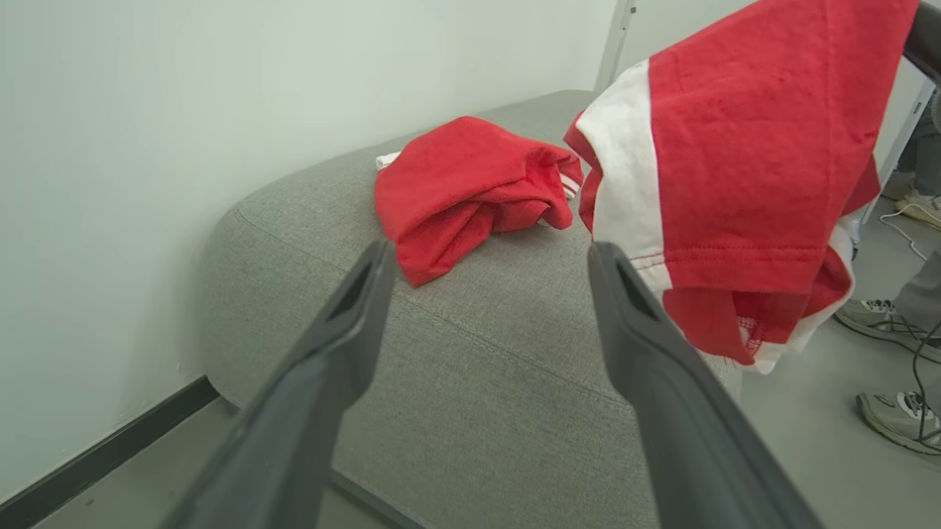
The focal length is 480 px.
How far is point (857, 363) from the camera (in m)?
1.058
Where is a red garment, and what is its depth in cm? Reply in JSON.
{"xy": [478, 179], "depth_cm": 43.3}
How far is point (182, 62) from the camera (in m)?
0.470
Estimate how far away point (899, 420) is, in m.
0.854
